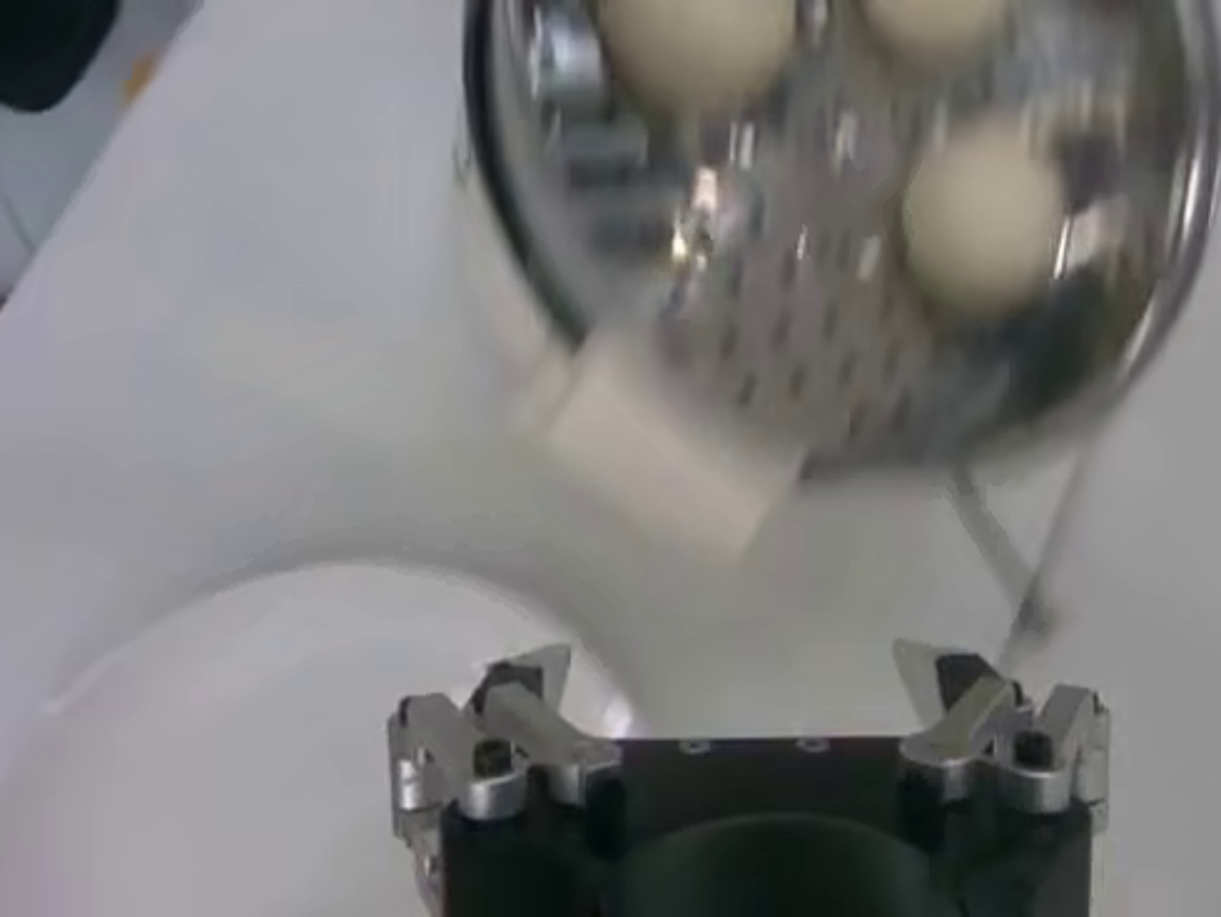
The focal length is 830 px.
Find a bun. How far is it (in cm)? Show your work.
Position in the image: (983, 213)
Opposite edges: (934, 153), (1035, 287)
Apparent span = √((1035 - 934)² + (287 - 153)²) = 168 px
Physical span ≈ 7.0 cm
Depth = focal length · physical span / apparent span = 830 · 7.0 / 168 = 34.6 cm
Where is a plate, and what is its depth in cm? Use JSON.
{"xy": [195, 726], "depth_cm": 38.1}
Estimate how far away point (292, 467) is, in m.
0.406
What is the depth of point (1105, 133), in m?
0.359
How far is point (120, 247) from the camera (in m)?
0.381
